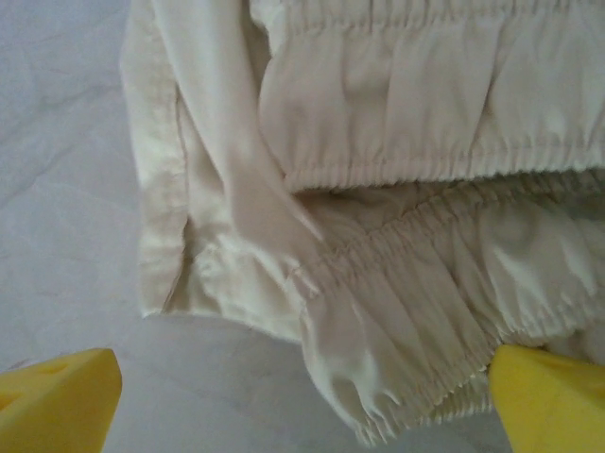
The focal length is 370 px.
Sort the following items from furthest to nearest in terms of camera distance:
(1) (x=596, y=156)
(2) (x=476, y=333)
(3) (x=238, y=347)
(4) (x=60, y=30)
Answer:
(4) (x=60, y=30)
(3) (x=238, y=347)
(2) (x=476, y=333)
(1) (x=596, y=156)

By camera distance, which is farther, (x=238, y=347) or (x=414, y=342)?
(x=238, y=347)

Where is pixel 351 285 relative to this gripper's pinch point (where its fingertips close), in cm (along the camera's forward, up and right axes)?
(0.1, 2.0, 1.2)

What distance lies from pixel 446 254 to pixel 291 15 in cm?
7.0

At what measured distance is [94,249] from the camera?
0.161 metres

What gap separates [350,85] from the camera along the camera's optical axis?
0.280 ft

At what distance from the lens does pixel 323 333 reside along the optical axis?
9.2 centimetres

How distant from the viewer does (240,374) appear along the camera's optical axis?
0.448 ft

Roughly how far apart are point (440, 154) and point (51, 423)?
9.5cm

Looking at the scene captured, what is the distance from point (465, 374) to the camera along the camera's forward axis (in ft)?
0.300

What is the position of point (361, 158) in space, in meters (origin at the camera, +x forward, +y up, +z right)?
(0.087, 0.016, 0.015)

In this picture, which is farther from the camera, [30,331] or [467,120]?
[30,331]

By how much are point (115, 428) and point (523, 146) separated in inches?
6.45

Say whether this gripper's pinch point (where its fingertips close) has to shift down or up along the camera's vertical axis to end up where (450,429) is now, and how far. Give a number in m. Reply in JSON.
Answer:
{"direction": "down", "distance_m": 0.030}

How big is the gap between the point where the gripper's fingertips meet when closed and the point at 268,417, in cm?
5.2

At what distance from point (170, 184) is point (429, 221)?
92 mm

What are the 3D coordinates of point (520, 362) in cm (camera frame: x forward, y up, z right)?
(8.1, -3.0, 4.9)

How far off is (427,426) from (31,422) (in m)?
0.109

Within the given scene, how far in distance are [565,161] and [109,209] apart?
165 mm

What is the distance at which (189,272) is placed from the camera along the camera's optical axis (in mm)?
139

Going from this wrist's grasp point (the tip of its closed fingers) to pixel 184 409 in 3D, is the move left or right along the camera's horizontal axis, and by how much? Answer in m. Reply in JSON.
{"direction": "left", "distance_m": 0.044}

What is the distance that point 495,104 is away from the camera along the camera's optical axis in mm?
77

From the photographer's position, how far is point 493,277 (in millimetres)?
89

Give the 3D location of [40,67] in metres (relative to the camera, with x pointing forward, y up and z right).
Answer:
(0.193, 0.084, -0.135)

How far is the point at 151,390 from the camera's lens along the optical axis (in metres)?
0.142

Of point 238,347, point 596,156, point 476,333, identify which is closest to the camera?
point 596,156
